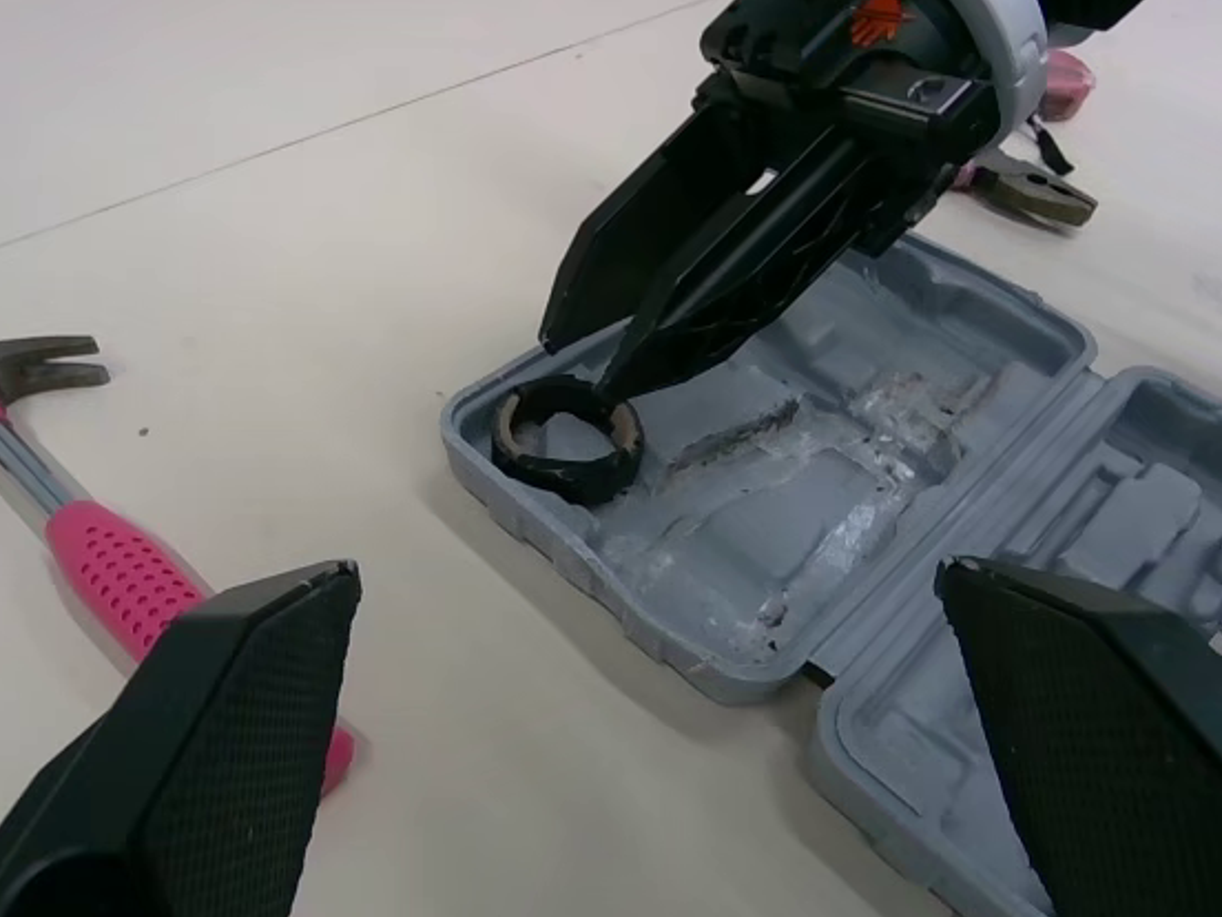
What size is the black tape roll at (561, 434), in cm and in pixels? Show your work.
Actual size ≈ 4.3 cm
Edges: (499, 409), (638, 466)
Size in pixels = √((638 - 499)² + (466 - 409)²) = 150 px
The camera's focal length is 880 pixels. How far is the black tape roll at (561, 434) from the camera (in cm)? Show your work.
Distance from the camera = focal length · actual size / size in pixels = 880 · 4.3 / 150 = 25.2 cm
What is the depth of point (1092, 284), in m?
0.362
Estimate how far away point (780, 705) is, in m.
0.218
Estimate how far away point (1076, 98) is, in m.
0.452
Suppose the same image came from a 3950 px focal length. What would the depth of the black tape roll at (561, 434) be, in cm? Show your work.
Distance from the camera = focal length · actual size / size in pixels = 3950 · 4.3 / 150 = 113.2 cm
